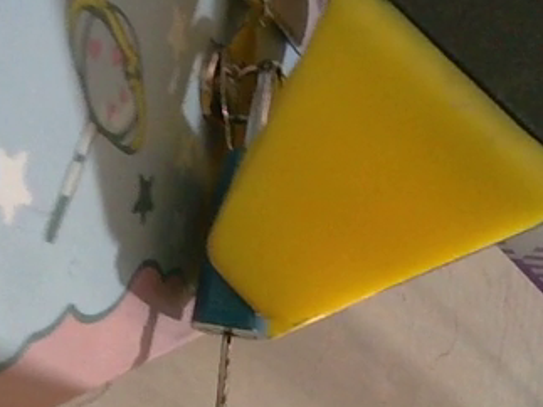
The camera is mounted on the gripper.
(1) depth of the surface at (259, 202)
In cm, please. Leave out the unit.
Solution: 7.8
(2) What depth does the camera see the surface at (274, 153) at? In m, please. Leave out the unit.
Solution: 0.076
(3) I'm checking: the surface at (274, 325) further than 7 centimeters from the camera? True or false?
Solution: True
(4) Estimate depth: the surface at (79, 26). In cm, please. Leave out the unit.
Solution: 6.4
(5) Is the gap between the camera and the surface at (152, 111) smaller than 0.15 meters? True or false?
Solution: True
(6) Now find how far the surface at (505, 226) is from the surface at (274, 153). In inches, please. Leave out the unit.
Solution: 1.0
